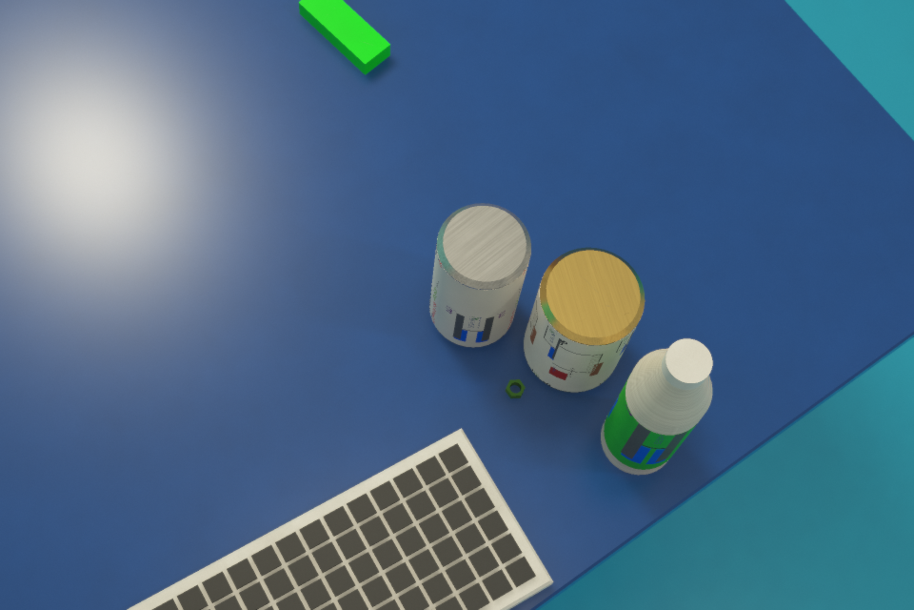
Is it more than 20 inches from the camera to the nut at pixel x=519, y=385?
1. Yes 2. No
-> 1
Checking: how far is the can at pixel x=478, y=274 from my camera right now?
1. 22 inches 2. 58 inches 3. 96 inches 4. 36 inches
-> 4
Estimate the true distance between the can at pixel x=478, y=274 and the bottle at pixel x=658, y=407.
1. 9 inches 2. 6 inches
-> 2
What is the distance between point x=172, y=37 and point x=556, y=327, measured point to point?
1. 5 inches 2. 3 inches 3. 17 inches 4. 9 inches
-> 3
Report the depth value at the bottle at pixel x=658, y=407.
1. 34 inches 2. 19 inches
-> 1
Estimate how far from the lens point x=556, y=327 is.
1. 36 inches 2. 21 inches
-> 1
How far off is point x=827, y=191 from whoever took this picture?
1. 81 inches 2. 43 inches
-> 2
